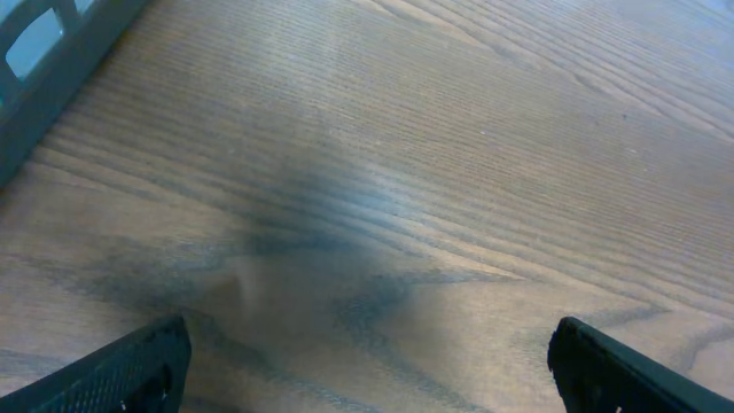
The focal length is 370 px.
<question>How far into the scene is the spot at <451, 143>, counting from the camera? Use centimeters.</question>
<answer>about 24.2 cm</answer>
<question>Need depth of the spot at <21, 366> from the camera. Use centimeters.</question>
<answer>about 13.6 cm</answer>
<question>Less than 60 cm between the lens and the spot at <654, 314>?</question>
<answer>yes</answer>
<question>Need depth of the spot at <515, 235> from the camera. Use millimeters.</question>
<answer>about 232 mm</answer>
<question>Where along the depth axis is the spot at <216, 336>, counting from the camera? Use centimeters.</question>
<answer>about 16.0 cm</answer>
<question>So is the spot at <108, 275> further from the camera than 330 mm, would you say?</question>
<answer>no</answer>
